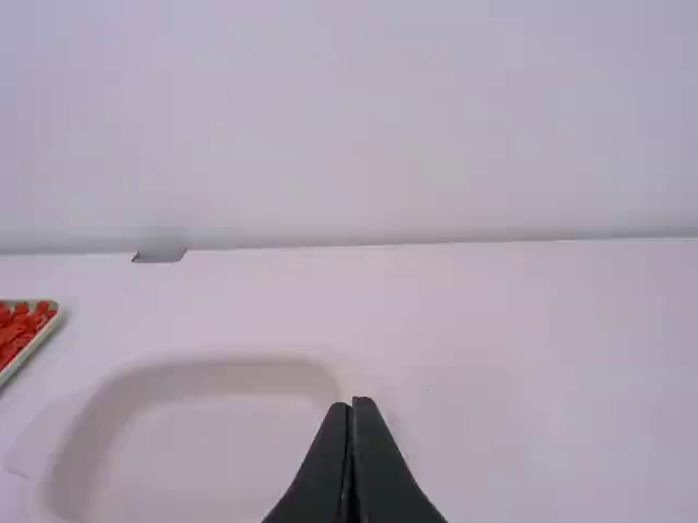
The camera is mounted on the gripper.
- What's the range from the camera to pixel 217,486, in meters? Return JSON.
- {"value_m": 0.287}
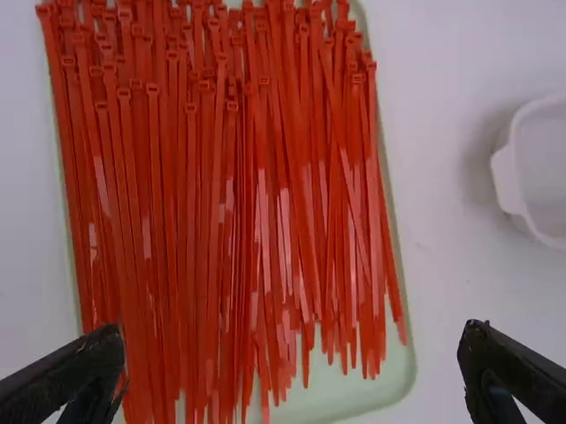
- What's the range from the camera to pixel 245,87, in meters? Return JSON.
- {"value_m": 0.278}
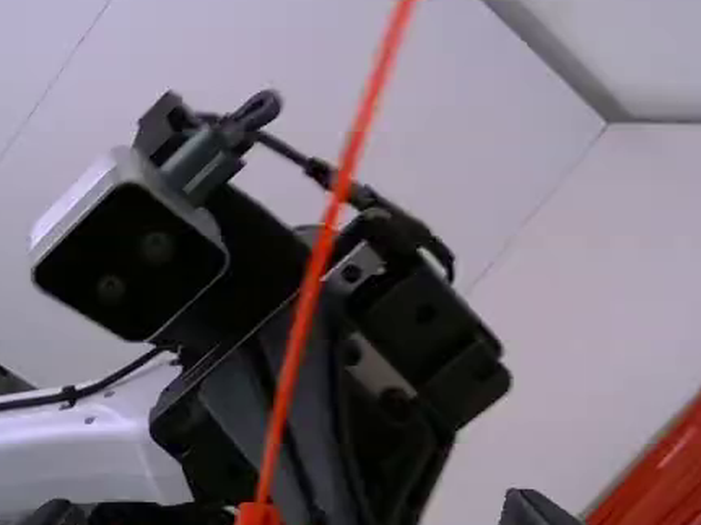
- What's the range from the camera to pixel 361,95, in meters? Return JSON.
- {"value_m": 0.840}
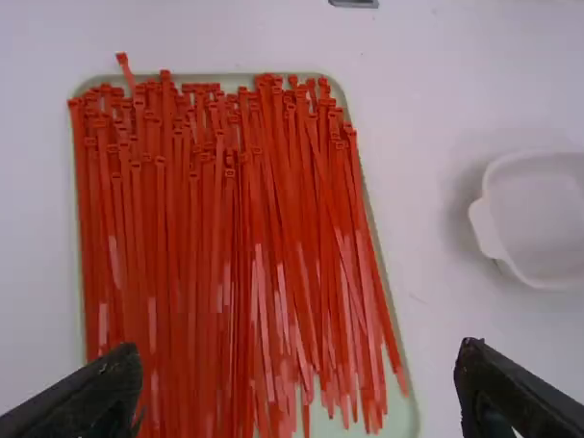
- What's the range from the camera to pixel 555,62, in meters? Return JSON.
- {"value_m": 0.505}
